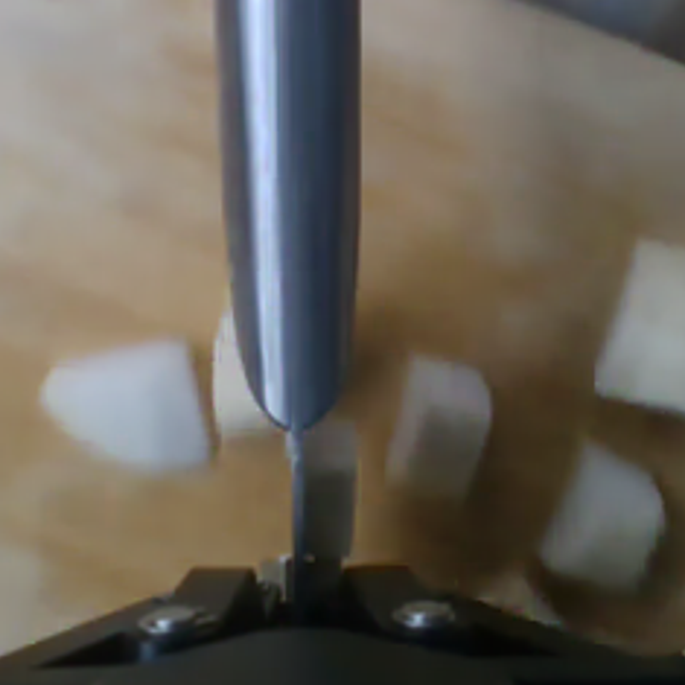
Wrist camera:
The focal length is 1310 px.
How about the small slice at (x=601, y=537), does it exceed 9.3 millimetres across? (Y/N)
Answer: Y
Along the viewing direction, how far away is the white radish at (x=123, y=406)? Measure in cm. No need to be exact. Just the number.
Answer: 30
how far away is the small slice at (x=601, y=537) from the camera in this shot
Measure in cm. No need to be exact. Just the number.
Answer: 28
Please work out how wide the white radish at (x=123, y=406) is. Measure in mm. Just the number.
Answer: 32
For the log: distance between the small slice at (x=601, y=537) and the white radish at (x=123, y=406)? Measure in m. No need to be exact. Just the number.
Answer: 0.11
